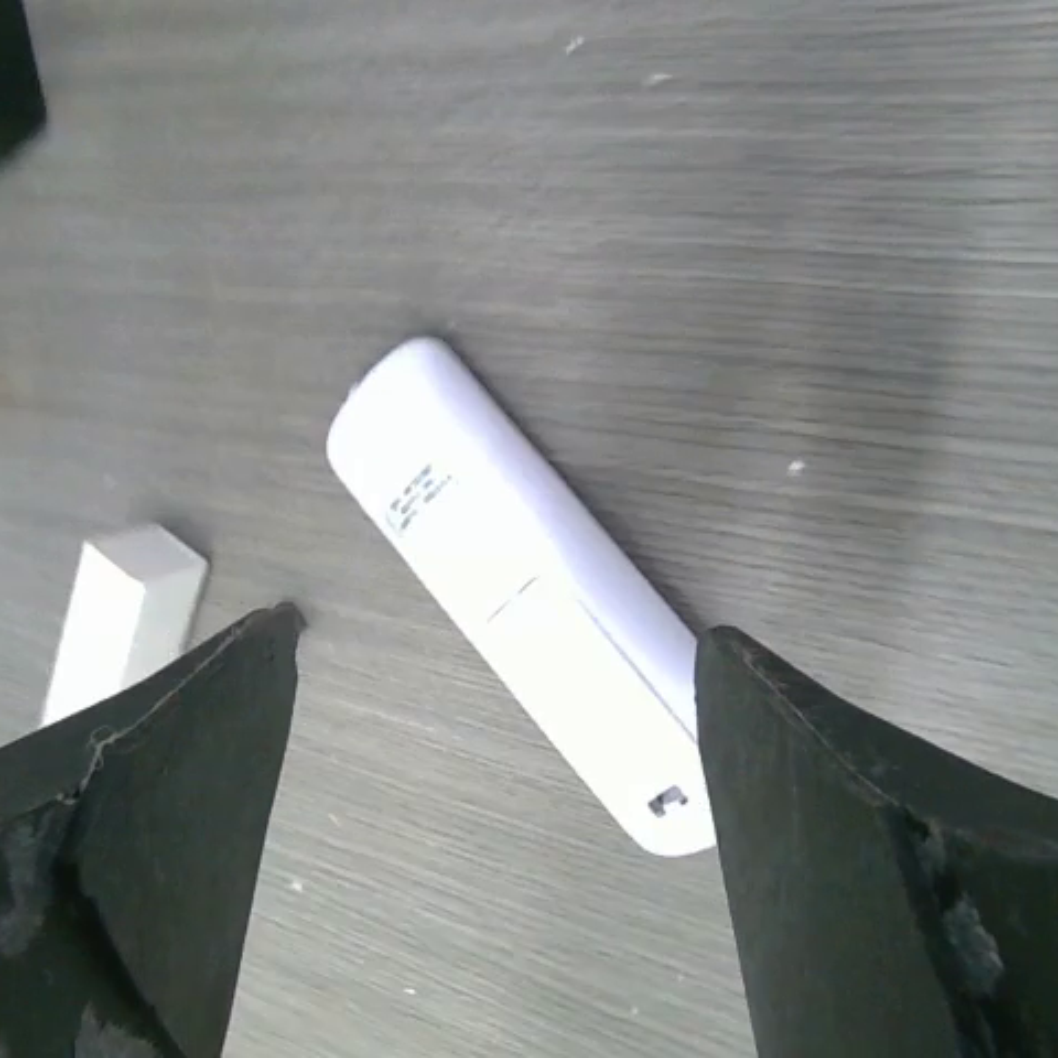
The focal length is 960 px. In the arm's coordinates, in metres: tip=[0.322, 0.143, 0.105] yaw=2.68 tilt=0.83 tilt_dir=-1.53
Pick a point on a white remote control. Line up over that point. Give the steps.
White remote control: at (534, 583)
Going straight down, the gripper lands at: (678, 542)
Error right in the picture ≈ -0.028 m
Error up in the picture ≈ -0.009 m
Picture right, in the arm's axes = (cos(yaw), sin(yaw)) = (cos(2.68), sin(2.68)) = (-0.895, 0.445)
Picture up, in the arm's axes = (-sin(yaw), cos(yaw)) = (-0.445, -0.895)
Move = error right * picture right + error up * picture up = -0.028 * (-0.895, 0.445) + (-0.009) * (-0.445, -0.895) = (0.029, -0.004) m
New position = tip + move = (0.322, 0.143) + (0.029, -0.004) = (0.351, 0.139) m
Distance to move = sqrt(0.029^2 + (-0.004)^2) = 0.029 m
Lined up before moving (within 0.02 m)? 0.029 >= 0.02, so no
